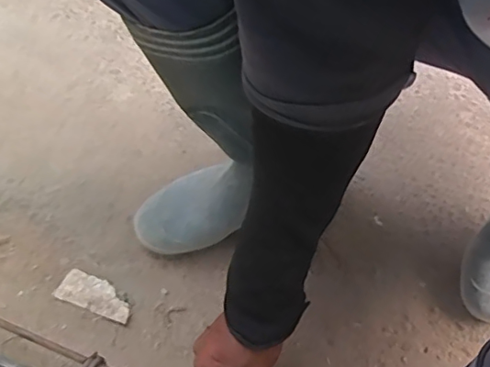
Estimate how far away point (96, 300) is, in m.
0.612
